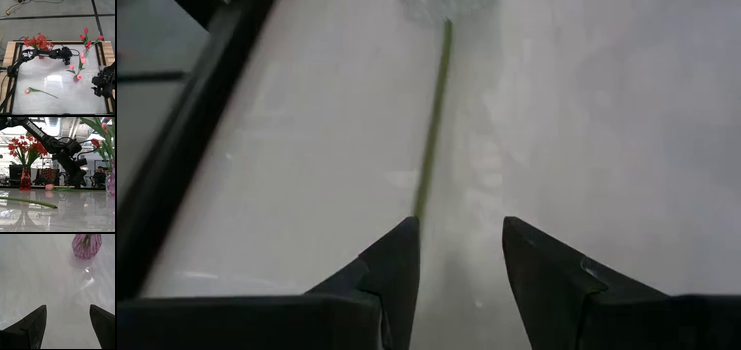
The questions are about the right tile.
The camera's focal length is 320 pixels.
TCP to the green stem at pixel (431,137) along tool axis ... 6.2 centimeters
fingertip line-up move for the green stem at pixel (431,137) ... left by 1.1 centimeters, up by 2.0 centimeters
